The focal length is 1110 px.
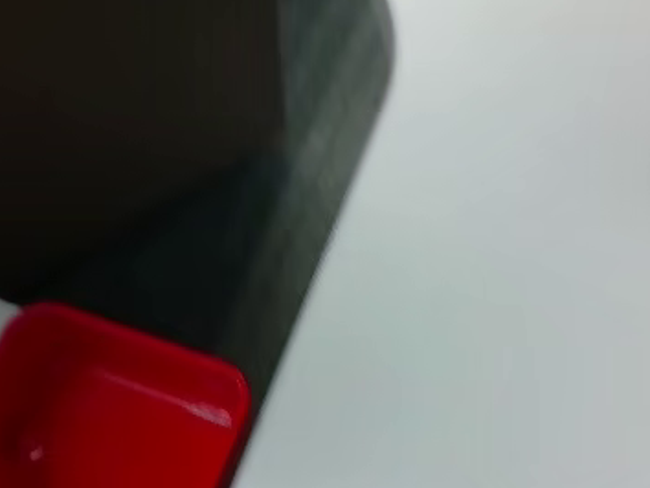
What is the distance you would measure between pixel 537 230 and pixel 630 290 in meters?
0.022

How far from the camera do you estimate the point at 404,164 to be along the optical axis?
0.245 meters

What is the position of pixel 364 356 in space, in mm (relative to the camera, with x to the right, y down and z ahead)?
(8, 23, 226)

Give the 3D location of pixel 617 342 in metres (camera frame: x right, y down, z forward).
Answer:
(0.058, 0.020, 0.226)

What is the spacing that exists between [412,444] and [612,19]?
0.355 feet

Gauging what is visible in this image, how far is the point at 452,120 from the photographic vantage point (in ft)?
0.818

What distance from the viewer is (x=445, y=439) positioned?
0.716ft

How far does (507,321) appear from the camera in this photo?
0.750 feet

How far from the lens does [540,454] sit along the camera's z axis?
0.217 m

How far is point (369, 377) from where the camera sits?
0.736 ft

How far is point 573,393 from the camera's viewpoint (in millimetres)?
222

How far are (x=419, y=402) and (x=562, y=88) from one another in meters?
0.079

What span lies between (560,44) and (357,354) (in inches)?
3.37

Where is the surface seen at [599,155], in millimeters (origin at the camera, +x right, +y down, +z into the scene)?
(58, -19, 244)

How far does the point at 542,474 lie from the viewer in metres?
0.215

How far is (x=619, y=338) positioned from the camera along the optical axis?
226mm
